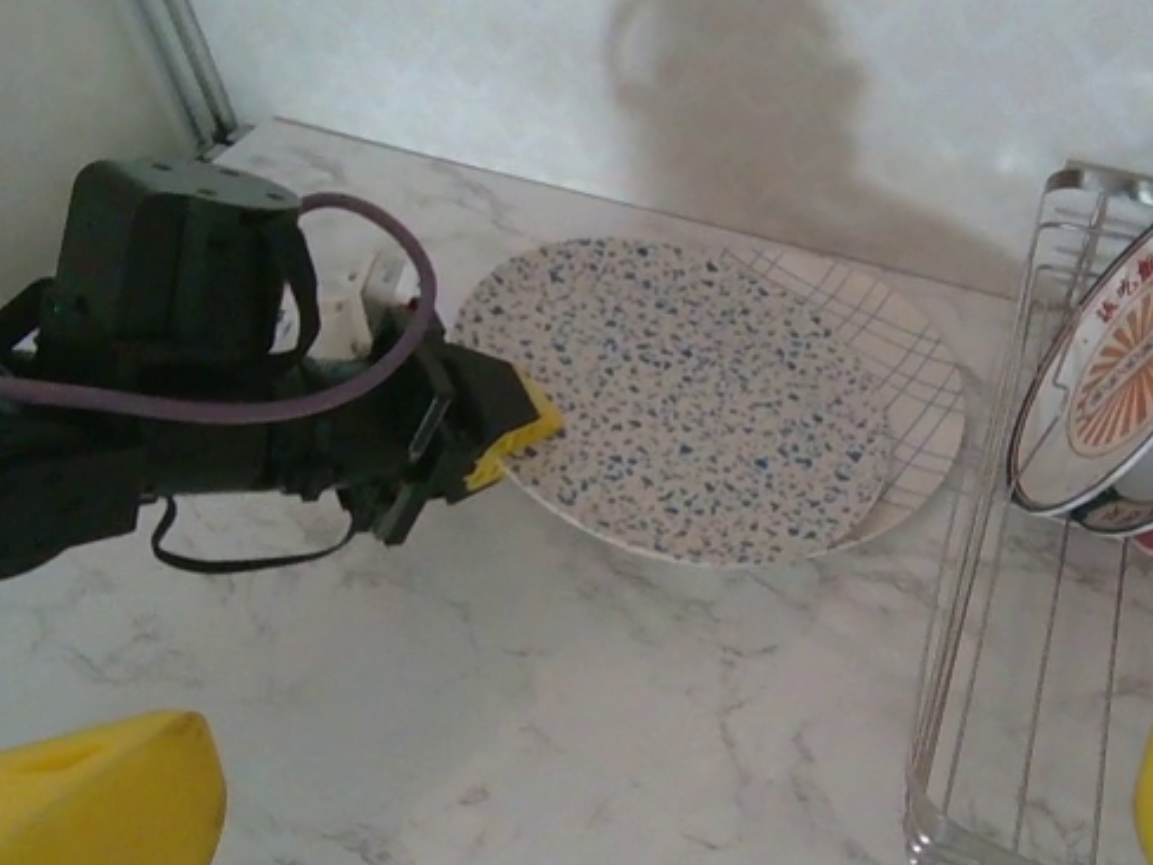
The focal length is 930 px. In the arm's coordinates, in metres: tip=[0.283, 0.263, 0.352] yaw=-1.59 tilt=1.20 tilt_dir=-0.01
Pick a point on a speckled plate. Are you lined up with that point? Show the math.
Speckled plate: at (700, 400)
Where the gripper would land if it went straight down: below the picture
Gap right in the picture ~ 0.006 m
Gap up in the picture ~ 0.331 m
Picture right, in the arm's axes = (cos(yaw), sin(yaw)) = (cos(-1.59), sin(-1.59)) = (-0.019, -1.000)
Picture up, in the arm's axes = (-sin(yaw), cos(yaw)) = (1.000, -0.019)
Move = gap right * picture right + gap up * picture up = 0.006 * (-0.019, -1.000) + 0.331 * (1.000, -0.019) = (0.331, -0.012) m
New position = tip + move = (0.283, 0.263) + (0.331, -0.012) = (0.614, 0.251) m
Length of the move = sqrt(0.331**2 + (-0.012)**2) = 0.331 m
Lined up (within 0.02 m)? 0.331 >= 0.02, so no
